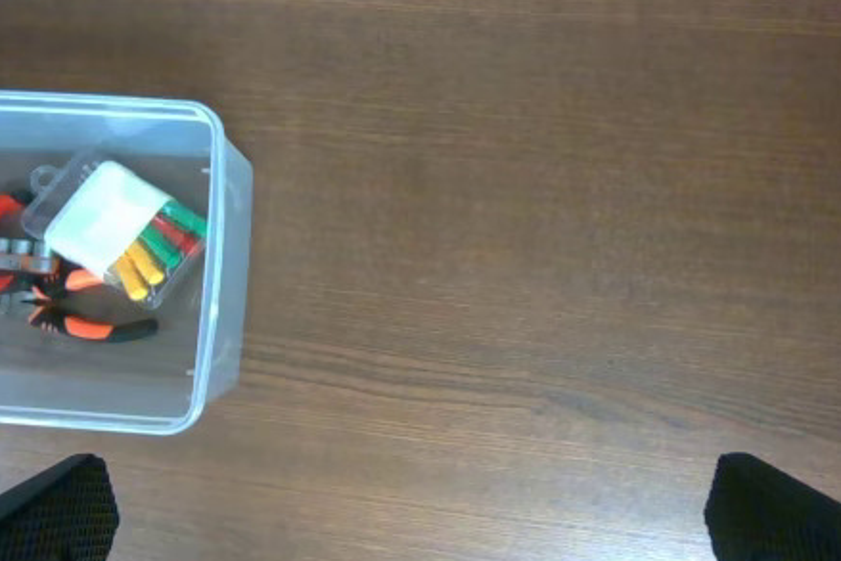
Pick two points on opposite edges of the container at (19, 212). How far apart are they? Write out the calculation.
Real size ≈ 18.9 cm
Opposite edges: (11, 421), (25, 92)
Size in the image = √((25 - 11)² + (421 - 92)²) = 329 px
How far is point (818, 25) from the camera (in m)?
0.427
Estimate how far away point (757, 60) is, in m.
0.428
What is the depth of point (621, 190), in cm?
42.8
